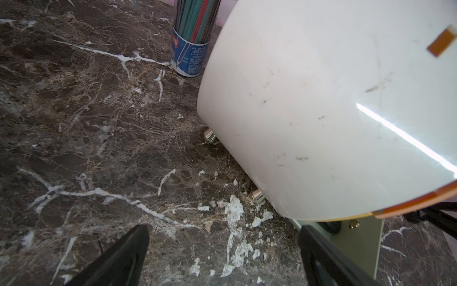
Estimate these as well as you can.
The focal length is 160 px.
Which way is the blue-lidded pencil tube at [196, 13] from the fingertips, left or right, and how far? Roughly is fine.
4 cm left
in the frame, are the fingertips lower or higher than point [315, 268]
higher
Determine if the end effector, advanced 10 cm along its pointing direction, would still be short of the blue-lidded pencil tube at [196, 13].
yes
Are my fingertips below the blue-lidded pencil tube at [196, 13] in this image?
yes
